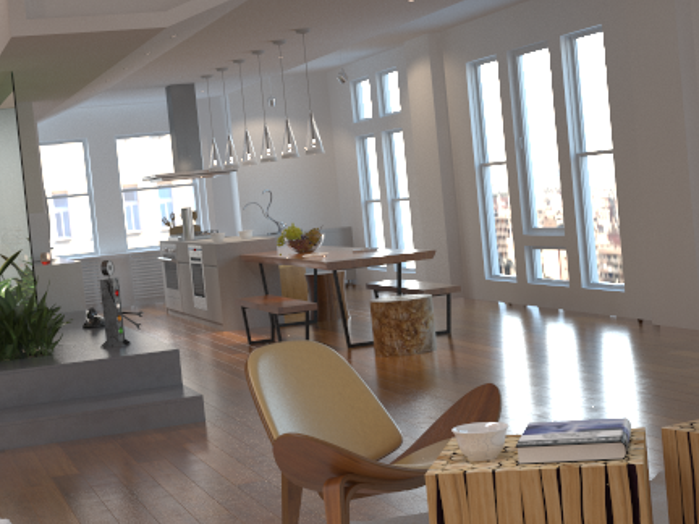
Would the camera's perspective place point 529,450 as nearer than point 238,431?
Yes

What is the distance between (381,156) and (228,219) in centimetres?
268

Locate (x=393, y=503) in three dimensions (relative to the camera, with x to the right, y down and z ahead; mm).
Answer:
(176, 957, 5679)

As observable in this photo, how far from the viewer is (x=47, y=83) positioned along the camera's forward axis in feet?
36.1

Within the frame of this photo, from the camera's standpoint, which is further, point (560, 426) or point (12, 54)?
point (12, 54)

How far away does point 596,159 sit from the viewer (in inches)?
465

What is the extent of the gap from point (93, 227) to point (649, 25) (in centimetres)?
944

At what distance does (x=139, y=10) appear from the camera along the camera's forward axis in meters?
8.28

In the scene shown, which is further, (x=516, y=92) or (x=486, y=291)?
(x=486, y=291)

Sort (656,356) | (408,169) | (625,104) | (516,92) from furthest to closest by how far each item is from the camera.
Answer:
(408,169) > (516,92) > (625,104) > (656,356)

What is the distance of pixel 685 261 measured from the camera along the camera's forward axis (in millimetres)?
10286

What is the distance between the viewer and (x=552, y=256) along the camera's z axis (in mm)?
12795

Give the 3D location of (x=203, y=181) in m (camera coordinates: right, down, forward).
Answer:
(-1.88, -1.03, 18.38)

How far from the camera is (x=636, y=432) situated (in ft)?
13.0

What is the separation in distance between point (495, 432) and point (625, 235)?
781 centimetres

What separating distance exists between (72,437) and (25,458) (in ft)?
1.57

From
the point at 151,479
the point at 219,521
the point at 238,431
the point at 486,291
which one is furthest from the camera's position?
the point at 486,291

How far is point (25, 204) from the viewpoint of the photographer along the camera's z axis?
9.87 metres

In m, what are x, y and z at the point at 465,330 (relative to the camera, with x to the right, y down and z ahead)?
(0.93, 0.56, 11.61)

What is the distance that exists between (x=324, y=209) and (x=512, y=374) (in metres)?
9.59

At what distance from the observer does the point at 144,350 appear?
889 cm

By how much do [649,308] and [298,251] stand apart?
10.6 feet

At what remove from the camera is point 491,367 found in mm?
9297
